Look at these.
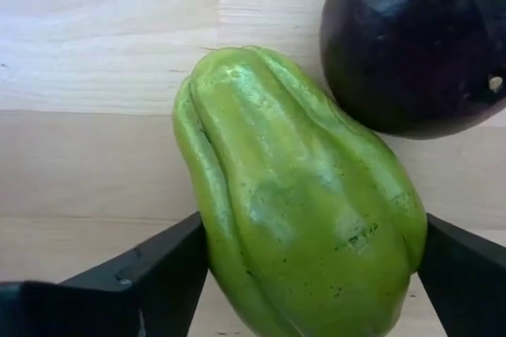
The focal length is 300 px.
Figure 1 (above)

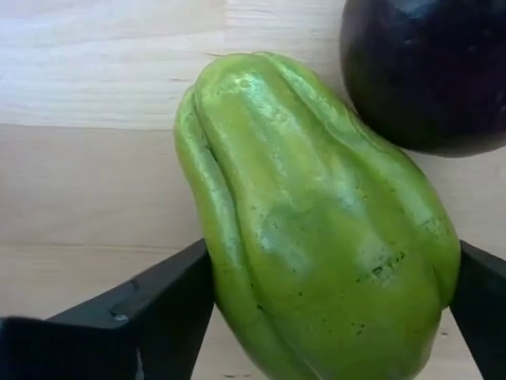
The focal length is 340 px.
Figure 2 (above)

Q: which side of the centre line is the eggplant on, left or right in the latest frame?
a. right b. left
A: a
